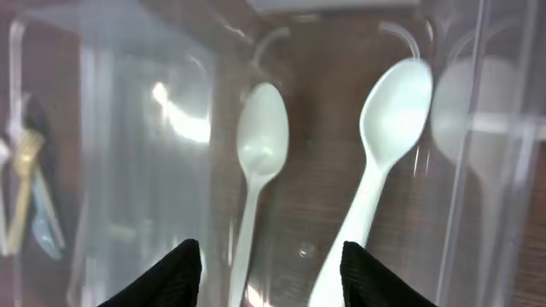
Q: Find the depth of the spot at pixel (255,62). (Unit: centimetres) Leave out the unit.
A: 19.0
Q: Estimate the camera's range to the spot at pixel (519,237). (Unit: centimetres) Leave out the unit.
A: 14.0
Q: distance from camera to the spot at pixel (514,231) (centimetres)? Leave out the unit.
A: 14.1
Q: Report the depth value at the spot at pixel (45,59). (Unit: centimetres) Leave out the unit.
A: 27.8
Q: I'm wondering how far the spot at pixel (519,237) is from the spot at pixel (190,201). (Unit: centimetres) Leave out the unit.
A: 20.5
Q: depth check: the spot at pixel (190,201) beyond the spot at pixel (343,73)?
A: Yes
